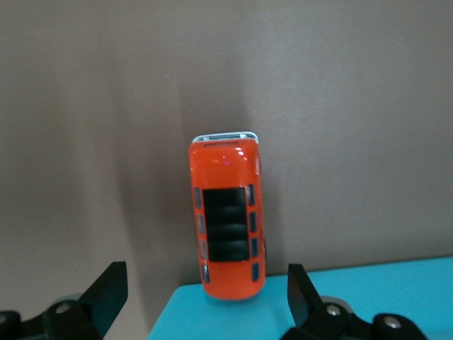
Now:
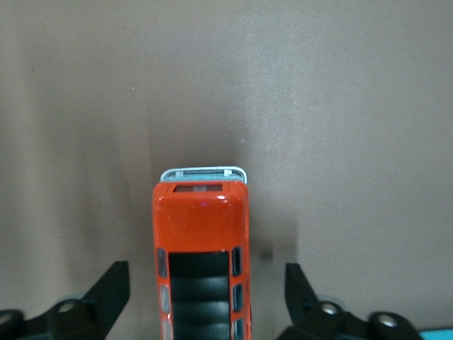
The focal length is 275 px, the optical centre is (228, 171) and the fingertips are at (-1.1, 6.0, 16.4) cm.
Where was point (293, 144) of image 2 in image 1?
[294, 112]
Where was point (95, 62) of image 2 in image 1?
[138, 57]
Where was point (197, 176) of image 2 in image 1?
[219, 139]
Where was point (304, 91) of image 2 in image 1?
[301, 69]
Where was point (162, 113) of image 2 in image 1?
[190, 93]
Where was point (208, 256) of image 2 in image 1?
[230, 191]
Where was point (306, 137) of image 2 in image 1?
[304, 106]
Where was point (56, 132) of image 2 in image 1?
[111, 113]
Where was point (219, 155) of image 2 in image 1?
[236, 124]
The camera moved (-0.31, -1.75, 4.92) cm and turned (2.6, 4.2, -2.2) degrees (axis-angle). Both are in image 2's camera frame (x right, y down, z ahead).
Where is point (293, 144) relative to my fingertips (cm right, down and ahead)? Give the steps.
Match in image 1: (294, 112)
Lens distortion: small
Corrected for the turn = (294, 112) rotated by (-2.6, -4.2, 2.2) degrees = (274, 128)
Disparity in x = 274 - 293 = -19 px
Pixels from centre = 274 - 228 = 46 px
Depth = (focal length · move right - pixels from centre · move ahead) / disparity = (275 · (-0.31) - 46 · 4.92) / (-19) = (-85.25 - 226.32) / (-19) = -311.57 / (-19) = 16.4 cm
Right of the camera = (x - centre x) · depth / focal length = (293 - 228) · 16.4 / 275 = 3.9 cm
Down from the camera = (y - centre y) · depth / focal length = (144 - 171) · 16.4 / 275 = -1.6 cm
Offset = (right, down, depth) - fingertips = (3.9, -1.6, 16.4) - (-1.1, 6.0, 16.4) = (5.0, -7.6, 0.0) cm
Would the fingertips close on that exact spot? no
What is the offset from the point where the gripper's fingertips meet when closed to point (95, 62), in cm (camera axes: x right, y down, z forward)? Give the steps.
Match in image 1: (138, 57)
Lens distortion: small
Corrected for the turn = (138, 57) rotated by (-2.6, -4.2, 2.2) degrees = (121, 65)
Disparity in x = 121 - 95 = 26 px
Pixels from centre = 121 - 228 = -107 px
Depth = (focal length · move right - pixels from centre · move ahead) / disparity = (275 · (-0.31) - (-107) · 4.92) / 26 = (-85.25 - (-526.44)) / 26 = 441.19 / 26 = 17.0 cm
Right of the camera = (x - centre x) · depth / focal length = (95 - 228) · 17.0 / 275 = -8.2 cm
Down from the camera = (y - centre y) · depth / focal length = (62 - 171) · 17.0 / 275 = -6.7 cm
Offset = (right, down, depth) - fingertips = (-8.2, -6.7, 17.0) - (-1.1, 6.0, 16.4) = (-7.1, -12.7, 0.6) cm
Would the fingertips close on that exact spot? no
